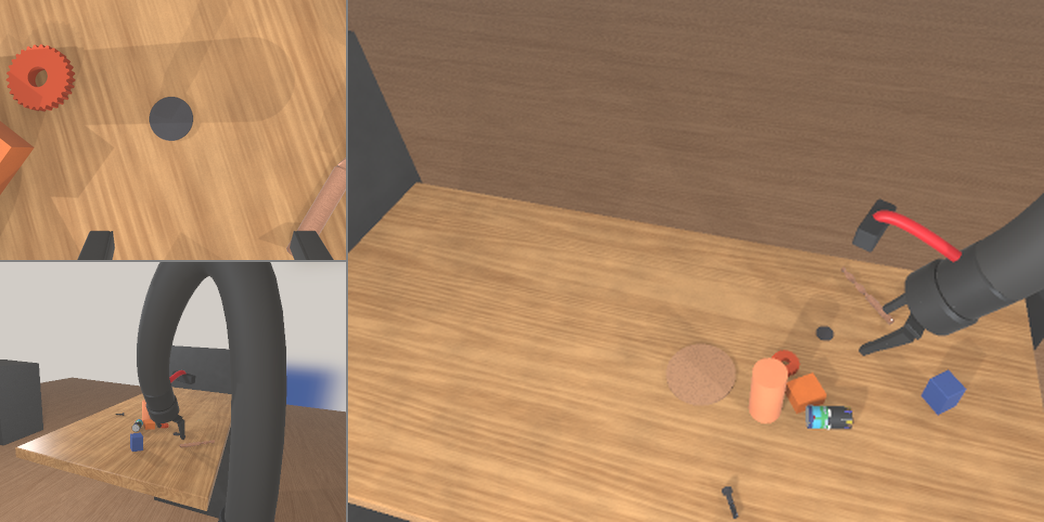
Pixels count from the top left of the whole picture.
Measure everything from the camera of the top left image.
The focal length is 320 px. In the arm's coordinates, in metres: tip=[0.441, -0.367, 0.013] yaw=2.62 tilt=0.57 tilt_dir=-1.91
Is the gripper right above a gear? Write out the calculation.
Gear: at (29, 72)
Where the gripper would land: (204, 224)
Error right in the image: about -0.097 m
Error up in the image: about 0.080 m
Image right, in the arm's axes = (cos(yaw), sin(yaw)) = (cos(2.62), sin(2.62)) = (-0.867, 0.498)
Image up, in the arm's axes = (-sin(yaw), cos(yaw)) = (-0.498, -0.867)
Move = error right * image right + error up * image up = -0.097 * (-0.867, 0.498) + 0.080 * (-0.498, -0.867) = (0.044, -0.118) m
Goal = tip + move = (0.441, -0.367) + (0.044, -0.118) = (0.485, -0.485) m
Distance to move = sqrt(0.044^2 + (-0.118)^2) = 0.126 m
Lined up (within 0.02 m)? 0.126 >= 0.02, so no
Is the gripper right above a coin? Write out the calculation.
Coin: at (171, 118)
Where the gripper would land: (204, 224)
Error right in the image: about -0.018 m
Error up in the image: about 0.055 m
Image right, in the arm's axes = (cos(yaw), sin(yaw)) = (cos(2.62), sin(2.62)) = (-0.867, 0.498)
Image up, in the arm's axes = (-sin(yaw), cos(yaw)) = (-0.498, -0.867)
Move = error right * image right + error up * image up = -0.018 * (-0.867, 0.498) + 0.055 * (-0.498, -0.867) = (-0.012, -0.057) m
Goal = tip + move = (0.441, -0.367) + (-0.012, -0.057) = (0.429, -0.424) m
Distance to move = sqrt((-0.012)^2 + (-0.057)^2) = 0.058 m
Lined up (within 0.02 m)? 0.058 >= 0.02, so no
